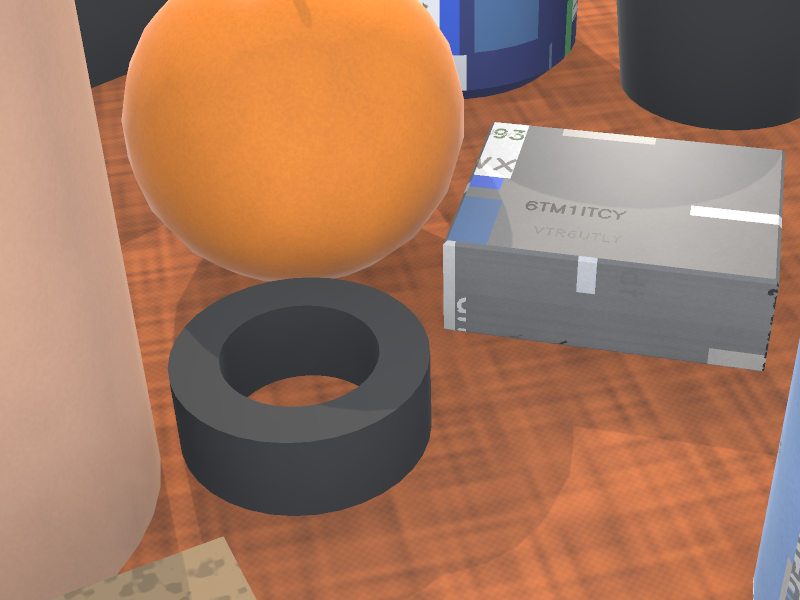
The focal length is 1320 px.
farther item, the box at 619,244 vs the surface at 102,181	the box at 619,244
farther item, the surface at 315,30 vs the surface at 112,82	the surface at 112,82
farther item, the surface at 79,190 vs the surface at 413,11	the surface at 413,11
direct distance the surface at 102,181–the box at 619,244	11.5cm
